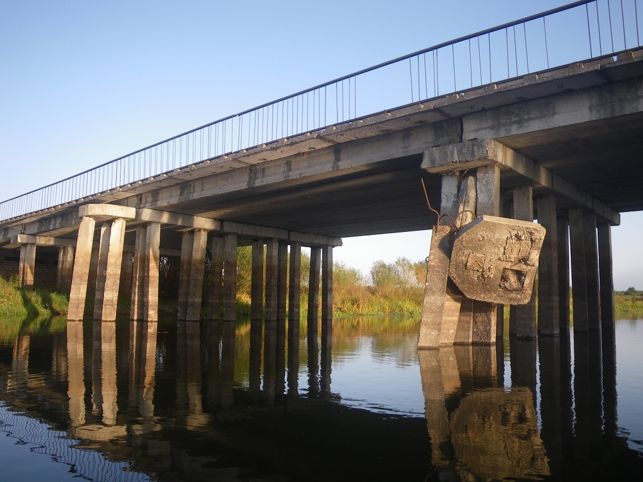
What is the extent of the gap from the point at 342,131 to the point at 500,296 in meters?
6.13

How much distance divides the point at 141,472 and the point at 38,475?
74cm

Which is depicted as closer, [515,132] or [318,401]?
[318,401]

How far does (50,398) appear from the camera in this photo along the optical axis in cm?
693

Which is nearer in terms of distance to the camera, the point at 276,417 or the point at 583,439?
the point at 583,439

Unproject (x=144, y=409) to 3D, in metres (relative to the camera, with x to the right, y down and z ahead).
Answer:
(-2.03, 1.93, 6.37)

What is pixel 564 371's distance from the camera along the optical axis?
33.3ft

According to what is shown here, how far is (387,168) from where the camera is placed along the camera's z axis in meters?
16.6

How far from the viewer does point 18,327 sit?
1950cm

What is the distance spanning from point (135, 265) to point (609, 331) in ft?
69.4

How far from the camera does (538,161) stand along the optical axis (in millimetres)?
15641

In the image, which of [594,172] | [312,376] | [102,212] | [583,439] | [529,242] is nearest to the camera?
[583,439]

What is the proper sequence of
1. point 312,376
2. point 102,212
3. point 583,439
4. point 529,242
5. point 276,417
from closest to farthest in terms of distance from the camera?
point 583,439 → point 276,417 → point 312,376 → point 529,242 → point 102,212

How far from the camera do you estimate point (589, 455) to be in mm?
4660

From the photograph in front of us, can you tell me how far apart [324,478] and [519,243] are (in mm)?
9662

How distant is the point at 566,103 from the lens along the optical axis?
1217 cm

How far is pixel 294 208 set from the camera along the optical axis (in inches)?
967

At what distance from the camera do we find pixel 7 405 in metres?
6.52

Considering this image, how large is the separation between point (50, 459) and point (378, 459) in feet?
8.66

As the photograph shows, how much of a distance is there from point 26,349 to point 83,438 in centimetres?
887

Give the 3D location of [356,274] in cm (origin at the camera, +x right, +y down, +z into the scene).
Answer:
(433, 411, 6844)

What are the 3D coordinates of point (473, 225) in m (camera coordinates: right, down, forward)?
(3.31, -0.35, 12.14)

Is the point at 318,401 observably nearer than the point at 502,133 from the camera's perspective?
Yes
